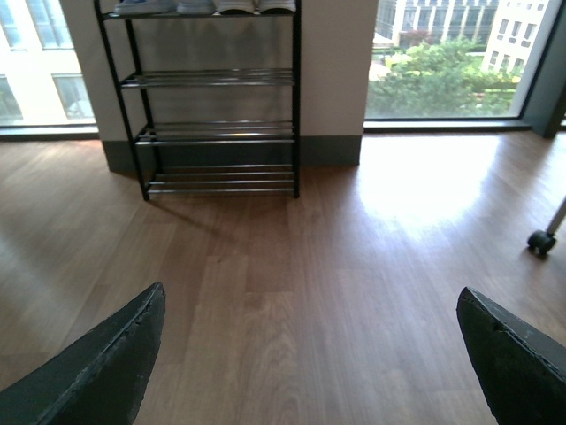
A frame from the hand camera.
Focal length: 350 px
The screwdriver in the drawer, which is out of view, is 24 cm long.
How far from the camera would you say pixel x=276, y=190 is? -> approximately 1179 millimetres
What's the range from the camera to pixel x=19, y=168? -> approximately 1330 millimetres
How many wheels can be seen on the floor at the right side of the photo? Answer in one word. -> One
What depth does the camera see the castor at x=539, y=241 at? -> approximately 920 millimetres
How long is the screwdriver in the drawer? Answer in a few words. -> 24 cm
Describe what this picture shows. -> A dark metal rack with shoes on an upper shelf stands against a wall between windows in a room with a brown floor, with two dark gripper fingers in the foreground.
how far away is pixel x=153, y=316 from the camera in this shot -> approximately 90 millimetres
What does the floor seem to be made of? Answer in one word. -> Wood
